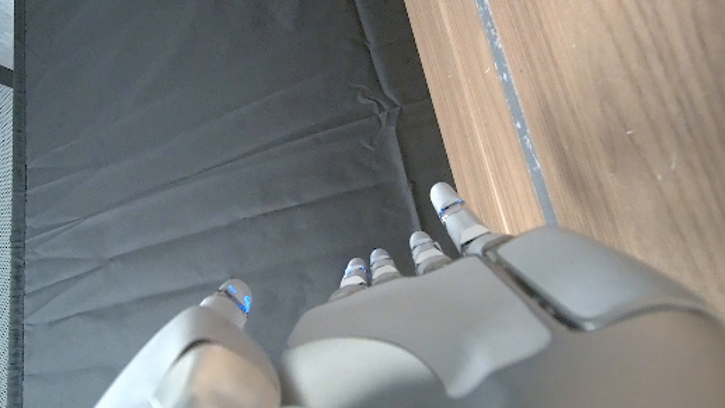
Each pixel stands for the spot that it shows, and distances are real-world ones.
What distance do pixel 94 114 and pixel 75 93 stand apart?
7.1 centimetres

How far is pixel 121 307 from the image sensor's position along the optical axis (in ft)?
1.559

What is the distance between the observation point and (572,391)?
48 millimetres

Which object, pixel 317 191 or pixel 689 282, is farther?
pixel 317 191

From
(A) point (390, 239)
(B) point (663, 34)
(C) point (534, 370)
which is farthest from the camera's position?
(A) point (390, 239)

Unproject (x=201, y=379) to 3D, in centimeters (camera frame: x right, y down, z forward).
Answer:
(-2.8, 2.7, 5.1)

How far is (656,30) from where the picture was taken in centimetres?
13.0

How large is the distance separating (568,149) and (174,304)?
0.528 m

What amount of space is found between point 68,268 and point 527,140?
27.40 inches

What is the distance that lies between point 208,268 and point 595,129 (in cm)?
48.8

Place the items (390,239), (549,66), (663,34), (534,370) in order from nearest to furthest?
(534,370) < (663,34) < (549,66) < (390,239)

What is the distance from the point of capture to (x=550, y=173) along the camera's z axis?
9.19 inches

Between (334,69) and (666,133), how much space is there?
1.465 feet

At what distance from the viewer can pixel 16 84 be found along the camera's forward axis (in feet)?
1.929

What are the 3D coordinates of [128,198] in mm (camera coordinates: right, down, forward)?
(-407, -9, 509)

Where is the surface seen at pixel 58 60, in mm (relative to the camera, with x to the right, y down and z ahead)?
(-617, -266, 583)

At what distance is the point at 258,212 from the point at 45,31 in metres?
0.620

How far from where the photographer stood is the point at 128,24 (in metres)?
0.576

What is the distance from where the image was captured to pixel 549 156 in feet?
0.751

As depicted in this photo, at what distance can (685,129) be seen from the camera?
0.423 feet

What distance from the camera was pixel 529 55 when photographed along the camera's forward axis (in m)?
0.221

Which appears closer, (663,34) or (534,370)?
(534,370)
